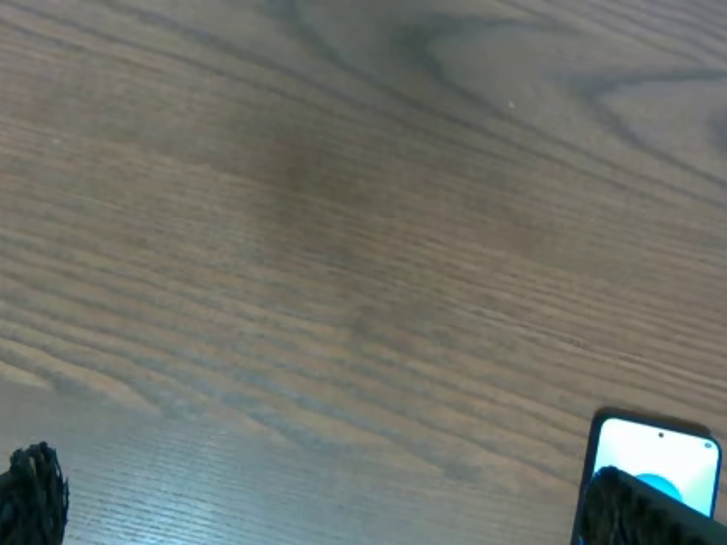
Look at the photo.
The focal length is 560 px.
Relative to my fingertips, how far to the side is the phone at pixel (661, 448) (centimeters)?
Answer:
Right by 19.7 centimeters.
Please estimate how far the phone at pixel (661, 448) lies ahead of the gripper tips along its pointing axis. Report lengths in centimeters.
Answer:
~17.9 centimeters.
